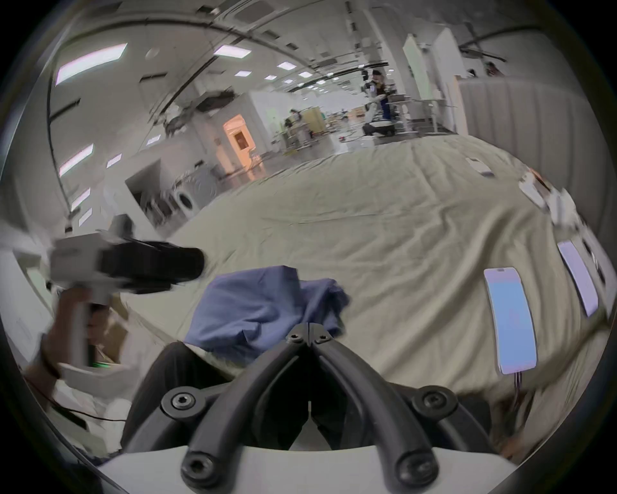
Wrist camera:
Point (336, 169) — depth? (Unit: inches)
Roughly 29.7in.
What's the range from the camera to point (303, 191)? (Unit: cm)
Roughly 66.7cm.
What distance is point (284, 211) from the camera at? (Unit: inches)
Roughly 23.1in.
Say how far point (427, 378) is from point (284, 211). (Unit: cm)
Roughly 56.0cm.
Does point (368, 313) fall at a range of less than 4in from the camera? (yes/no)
No.
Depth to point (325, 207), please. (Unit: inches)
Roughly 20.0in.
